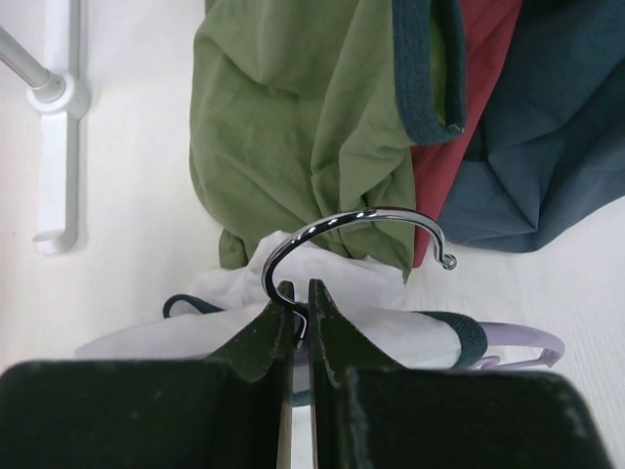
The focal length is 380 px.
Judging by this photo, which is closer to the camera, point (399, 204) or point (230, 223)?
point (399, 204)

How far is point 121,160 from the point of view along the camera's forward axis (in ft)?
1.381

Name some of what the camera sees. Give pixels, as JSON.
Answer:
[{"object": "lavender shoulder", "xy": [527, 342]}]

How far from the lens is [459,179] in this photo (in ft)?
1.057

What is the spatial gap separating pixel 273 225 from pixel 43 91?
29.5 cm

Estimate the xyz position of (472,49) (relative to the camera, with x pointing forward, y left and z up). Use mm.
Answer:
(242, -102, 120)

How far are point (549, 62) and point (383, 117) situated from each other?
0.401 ft

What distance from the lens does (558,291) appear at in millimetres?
346

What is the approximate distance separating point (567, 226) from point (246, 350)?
1.030 ft

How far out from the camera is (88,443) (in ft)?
0.098

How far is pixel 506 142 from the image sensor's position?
297mm

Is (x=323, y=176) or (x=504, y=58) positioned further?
(x=323, y=176)

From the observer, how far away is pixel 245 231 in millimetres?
354

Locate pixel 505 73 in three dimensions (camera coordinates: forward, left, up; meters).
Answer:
(0.270, -0.137, 0.117)

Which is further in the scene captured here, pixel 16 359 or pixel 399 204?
pixel 16 359

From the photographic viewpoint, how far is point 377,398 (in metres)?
0.033

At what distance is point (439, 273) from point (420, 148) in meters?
0.124

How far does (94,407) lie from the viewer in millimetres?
32
